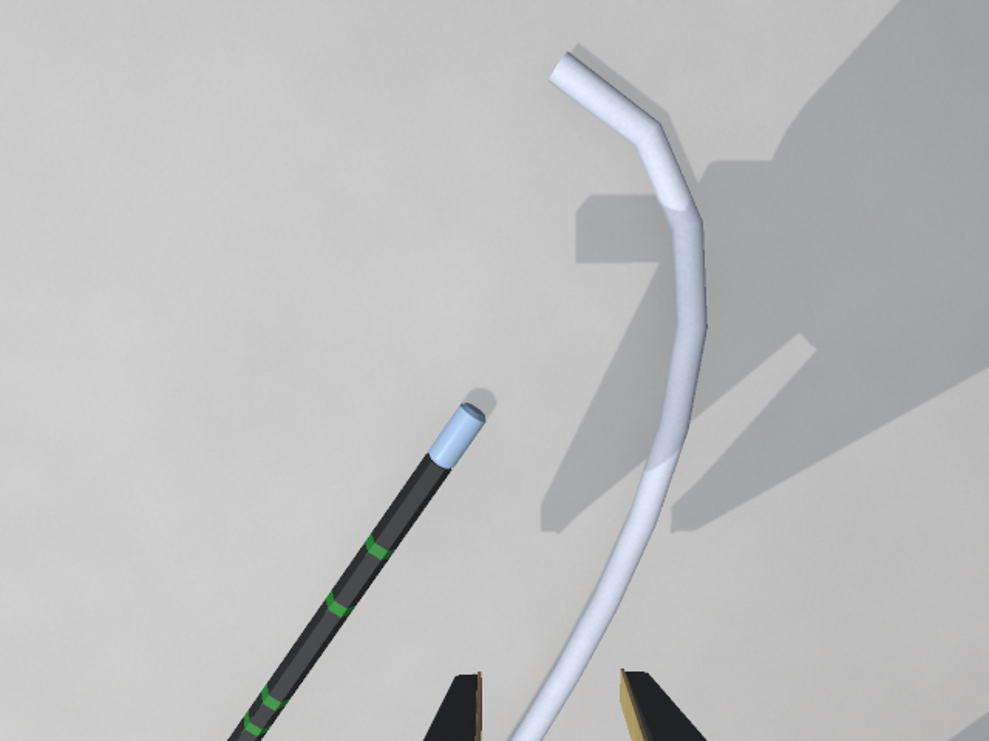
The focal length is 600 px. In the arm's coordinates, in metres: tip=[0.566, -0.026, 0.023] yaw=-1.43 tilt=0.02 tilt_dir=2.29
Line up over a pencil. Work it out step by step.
Pencil: pixel (362, 571)
Going straight down, the gripper lands at: (539, 594)
Offset right in the picture ~ -0.041 m
Offset up in the picture ~ 0.010 m
Picture right, in the arm's axes = (cos(yaw), sin(yaw)) = (cos(-1.43), sin(-1.43)) = (0.140, -0.990)
Picture up, in the arm's axes = (-sin(yaw), cos(yaw)) = (0.990, 0.140)
Move = offset right * picture right + offset up * picture up = -0.041 * (0.140, -0.990) + 0.010 * (0.990, 0.140) = (0.004, 0.042) m
New position = tip + move = (0.566, -0.026) + (0.004, 0.042) = (0.570, 0.016) m
Length of the move = sqrt(0.004**2 + 0.042**2) = 0.042 m
Lined up before moving (within 0.02 m)? 0.042 >= 0.02, so no
